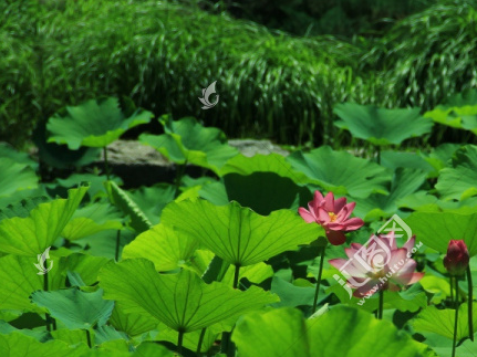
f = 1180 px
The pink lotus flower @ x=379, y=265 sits 10.2 feet from the camera.
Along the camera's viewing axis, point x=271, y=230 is 9.9 feet out.
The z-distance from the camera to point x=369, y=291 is 10.3 feet.
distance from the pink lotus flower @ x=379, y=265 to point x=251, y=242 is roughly 1.1 feet
